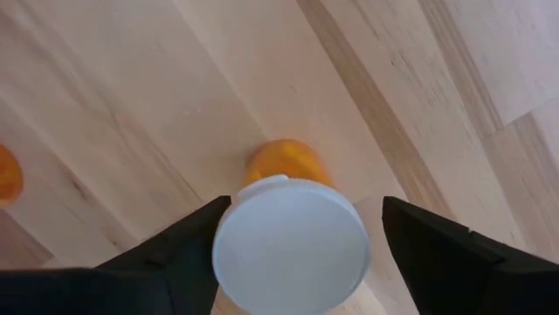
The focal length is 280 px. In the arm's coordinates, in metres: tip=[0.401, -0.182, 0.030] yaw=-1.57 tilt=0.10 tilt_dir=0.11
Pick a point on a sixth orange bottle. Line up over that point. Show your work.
Sixth orange bottle: at (288, 241)
Where the gripper would land: (312, 205)
Gap right in the picture ≈ -0.010 m
Gap up in the picture ≈ 0.005 m (as if seen from straight overhead; perspective puts the point's pixel below the landing spot)
Picture right, in the arm's axes = (cos(yaw), sin(yaw)) = (cos(-1.57), sin(-1.57)) = (0.001, -1.000)
Picture up, in the arm's axes = (-sin(yaw), cos(yaw)) = (1.000, 0.001)
Move = gap right * picture right + gap up * picture up = -0.010 * (0.001, -1.000) + 0.005 * (1.000, 0.001) = (0.005, 0.010) m
Goal = tip + move = (0.401, -0.182) + (0.005, 0.010) = (0.406, -0.172) m
Distance to move = sqrt(0.005^2 + 0.010^2) = 0.011 m
Lined up to begin with (within 0.02 m)? 0.011 < 0.02, so yes
